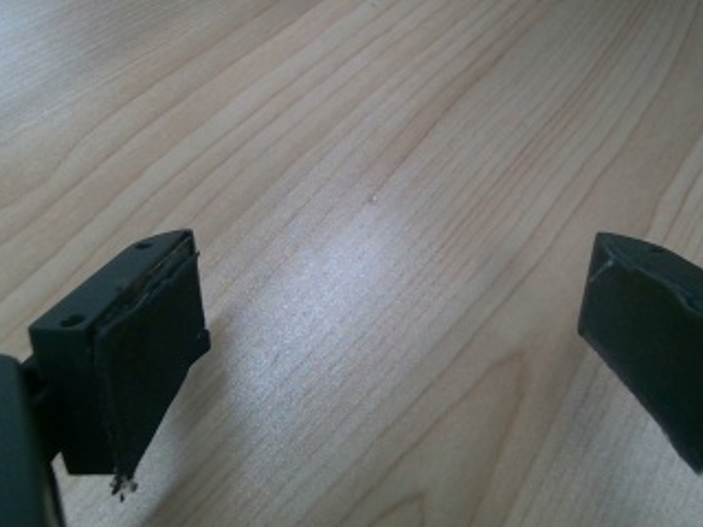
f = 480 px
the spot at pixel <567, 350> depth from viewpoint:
0.114 metres
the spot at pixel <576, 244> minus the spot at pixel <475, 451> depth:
0.026 metres
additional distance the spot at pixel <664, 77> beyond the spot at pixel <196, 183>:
0.030 metres
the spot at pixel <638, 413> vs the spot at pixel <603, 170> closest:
The spot at pixel <638, 413>
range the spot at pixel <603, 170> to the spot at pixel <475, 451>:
0.093 metres
